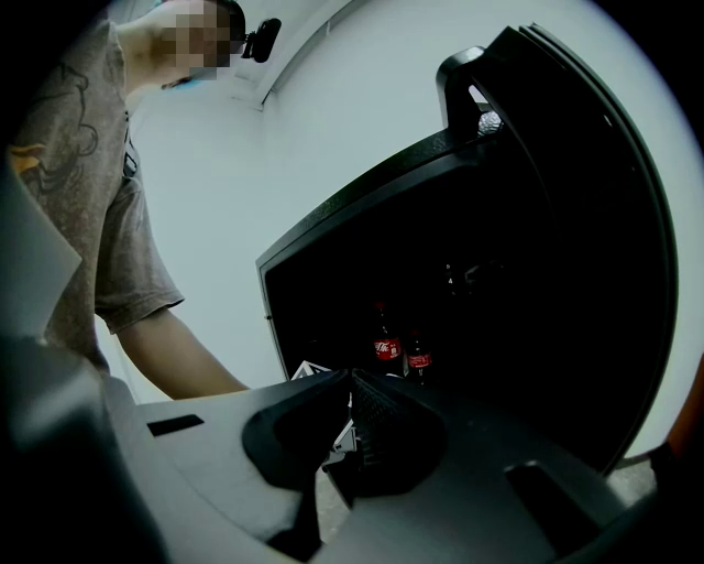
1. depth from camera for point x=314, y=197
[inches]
28.7 inches
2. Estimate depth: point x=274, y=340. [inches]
11.4 inches
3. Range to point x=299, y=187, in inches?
30.7 inches
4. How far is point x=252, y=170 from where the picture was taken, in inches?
35.0 inches
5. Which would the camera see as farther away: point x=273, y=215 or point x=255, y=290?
point x=273, y=215
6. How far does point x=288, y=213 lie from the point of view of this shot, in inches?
33.4 inches
